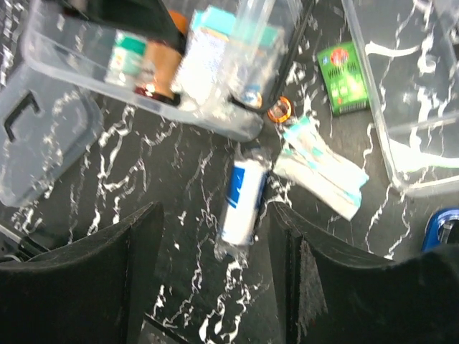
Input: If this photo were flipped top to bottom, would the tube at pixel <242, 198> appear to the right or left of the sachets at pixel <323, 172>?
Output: Left.
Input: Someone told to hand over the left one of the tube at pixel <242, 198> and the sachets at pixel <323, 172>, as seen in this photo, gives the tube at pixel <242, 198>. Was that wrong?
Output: No.
